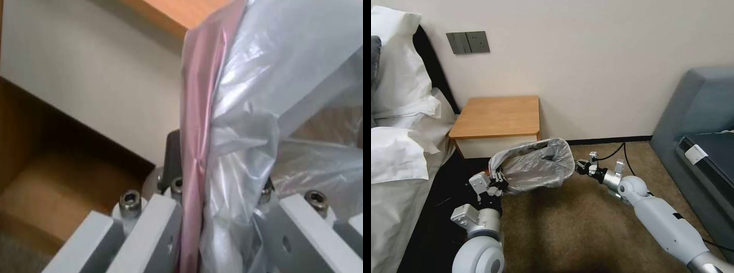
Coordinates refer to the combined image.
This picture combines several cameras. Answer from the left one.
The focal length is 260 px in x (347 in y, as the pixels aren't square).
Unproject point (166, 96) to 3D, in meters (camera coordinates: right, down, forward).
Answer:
(-0.019, -0.039, 0.327)

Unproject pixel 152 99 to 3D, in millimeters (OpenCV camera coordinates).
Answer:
(-39, -36, 334)

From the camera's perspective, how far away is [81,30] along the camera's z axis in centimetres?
30.9

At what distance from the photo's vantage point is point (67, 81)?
0.347m

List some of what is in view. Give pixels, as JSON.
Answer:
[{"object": "bag", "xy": [198, 142]}]

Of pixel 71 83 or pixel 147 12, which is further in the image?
pixel 71 83

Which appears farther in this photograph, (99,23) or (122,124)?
(122,124)

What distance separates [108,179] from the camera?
0.615 metres

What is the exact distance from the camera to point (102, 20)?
0.977 feet

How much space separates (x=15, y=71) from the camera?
35.5 centimetres

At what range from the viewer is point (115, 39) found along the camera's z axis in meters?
0.305

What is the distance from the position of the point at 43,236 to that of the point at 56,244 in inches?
1.03

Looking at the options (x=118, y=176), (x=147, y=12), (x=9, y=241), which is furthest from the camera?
(x=118, y=176)

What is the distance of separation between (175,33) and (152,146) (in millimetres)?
139

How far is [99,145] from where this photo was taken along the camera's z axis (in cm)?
65.9

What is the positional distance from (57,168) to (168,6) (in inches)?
16.32

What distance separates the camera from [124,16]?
290mm

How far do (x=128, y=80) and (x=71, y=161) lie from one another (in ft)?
1.123
